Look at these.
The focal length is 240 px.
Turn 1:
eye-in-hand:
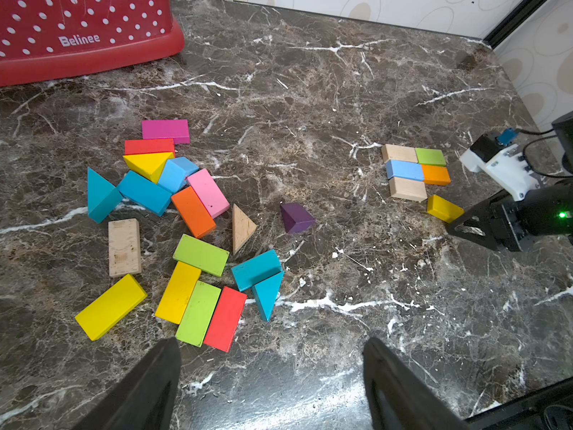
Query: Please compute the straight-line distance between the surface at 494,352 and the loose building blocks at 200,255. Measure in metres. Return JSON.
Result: {"answer_m": 0.443}
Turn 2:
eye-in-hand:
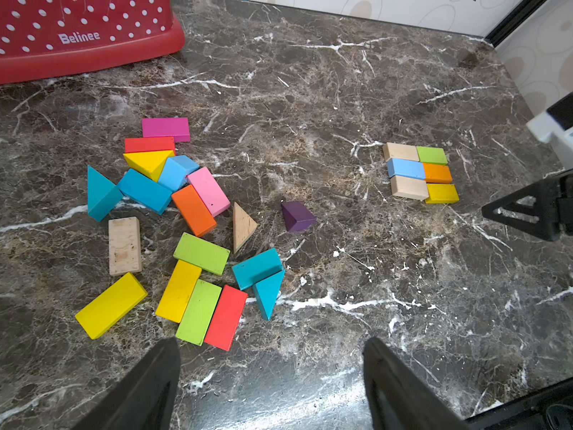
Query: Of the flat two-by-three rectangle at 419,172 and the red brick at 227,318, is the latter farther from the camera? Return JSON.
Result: {"answer": false}
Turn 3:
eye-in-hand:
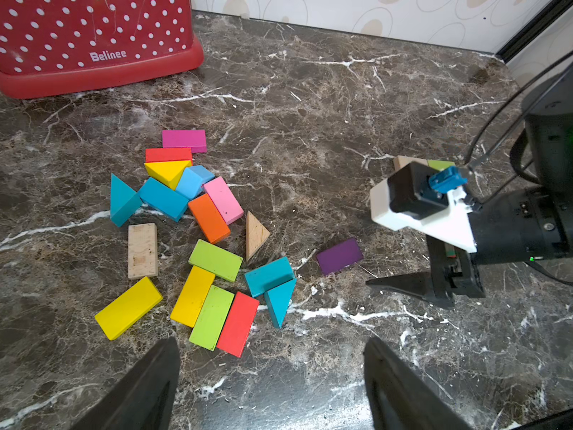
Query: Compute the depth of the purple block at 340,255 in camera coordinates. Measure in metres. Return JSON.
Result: {"answer_m": 0.348}
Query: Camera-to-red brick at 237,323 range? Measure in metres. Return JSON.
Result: {"answer_m": 0.272}
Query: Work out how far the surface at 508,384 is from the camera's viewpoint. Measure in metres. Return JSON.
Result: {"answer_m": 0.358}
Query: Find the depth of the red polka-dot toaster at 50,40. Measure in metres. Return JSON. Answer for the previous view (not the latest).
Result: {"answer_m": 0.270}
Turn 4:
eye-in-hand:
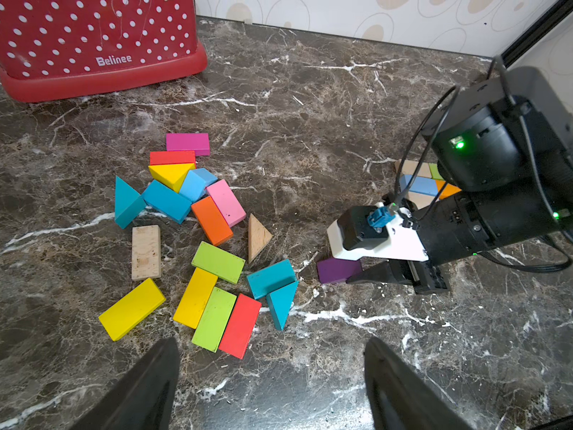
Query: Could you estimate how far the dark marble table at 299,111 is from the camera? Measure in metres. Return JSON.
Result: {"answer_m": 0.443}
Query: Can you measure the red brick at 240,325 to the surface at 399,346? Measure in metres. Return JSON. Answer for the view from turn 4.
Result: {"answer_m": 0.218}
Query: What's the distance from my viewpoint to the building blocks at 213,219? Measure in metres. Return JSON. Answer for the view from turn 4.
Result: {"answer_m": 0.310}
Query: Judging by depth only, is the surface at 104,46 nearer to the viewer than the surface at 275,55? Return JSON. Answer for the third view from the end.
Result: {"answer": true}
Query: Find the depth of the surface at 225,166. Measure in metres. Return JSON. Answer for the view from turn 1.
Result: {"answer_m": 0.345}
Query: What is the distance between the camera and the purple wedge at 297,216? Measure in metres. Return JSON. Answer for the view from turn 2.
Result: {"answer_m": 0.316}
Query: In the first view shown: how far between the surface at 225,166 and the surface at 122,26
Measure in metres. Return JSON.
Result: {"answer_m": 0.214}
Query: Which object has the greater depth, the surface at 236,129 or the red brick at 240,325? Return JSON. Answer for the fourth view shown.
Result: {"answer": "surface at 236,129"}
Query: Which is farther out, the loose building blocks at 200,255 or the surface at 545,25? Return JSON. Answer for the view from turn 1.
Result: {"answer": "surface at 545,25"}
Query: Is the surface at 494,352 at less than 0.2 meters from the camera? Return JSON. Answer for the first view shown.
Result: {"answer": false}
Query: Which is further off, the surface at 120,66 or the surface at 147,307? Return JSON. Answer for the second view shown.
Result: {"answer": "surface at 120,66"}
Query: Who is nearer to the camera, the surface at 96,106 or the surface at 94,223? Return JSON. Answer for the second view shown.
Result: {"answer": "surface at 94,223"}
